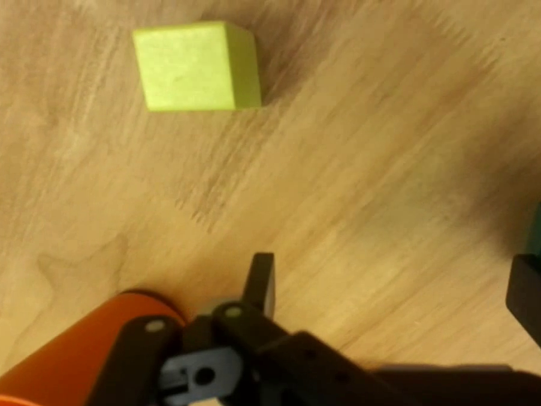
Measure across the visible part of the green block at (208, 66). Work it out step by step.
True span ≈ 4.2 cm
Endpoints: (140, 74), (256, 61)
Span in pixels = sqrt((256 - 140)^2 + (74 - 61)^2) = 117 px
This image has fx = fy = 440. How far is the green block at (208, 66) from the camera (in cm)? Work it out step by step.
Distance from the camera = focal length * true span / span in pixels = 440 * 4.2 / 117 = 15.8 cm
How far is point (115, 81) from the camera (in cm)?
18.8
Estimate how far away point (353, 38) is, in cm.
16.0
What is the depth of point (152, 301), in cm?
22.8
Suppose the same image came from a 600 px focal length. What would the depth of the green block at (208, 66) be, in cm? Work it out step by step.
Distance from the camera = focal length * true span / span in pixels = 600 * 4.2 / 117 = 21.5 cm
